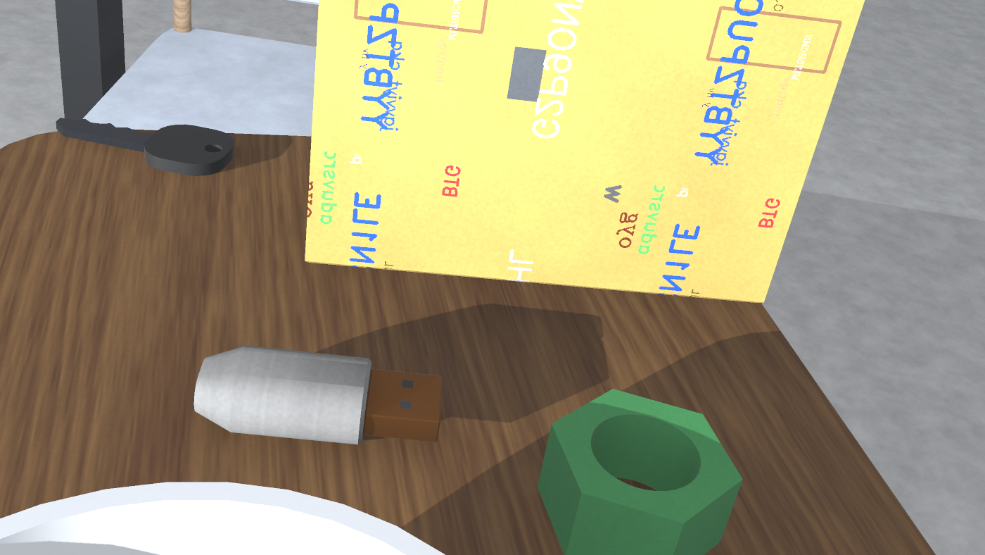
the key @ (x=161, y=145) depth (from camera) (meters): 0.244
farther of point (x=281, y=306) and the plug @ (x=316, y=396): point (x=281, y=306)
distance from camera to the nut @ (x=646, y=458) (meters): 0.174
